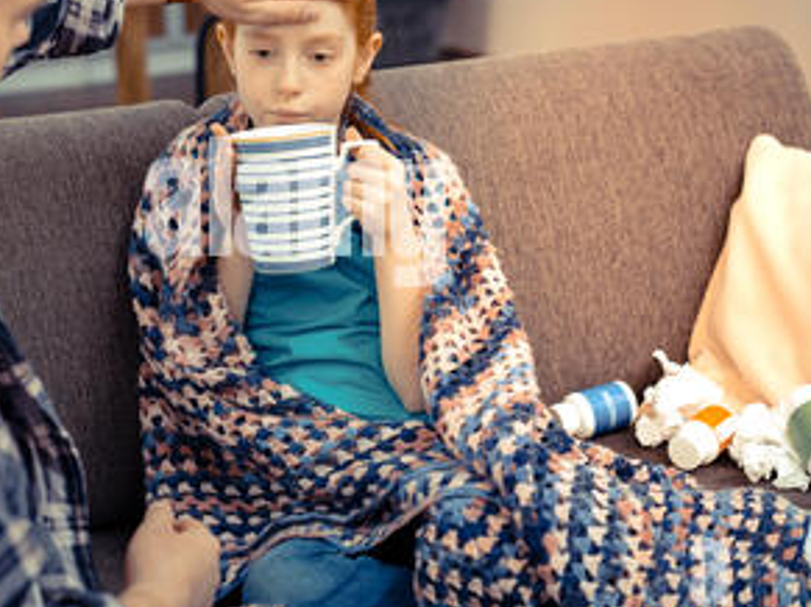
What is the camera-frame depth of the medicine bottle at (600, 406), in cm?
179.3
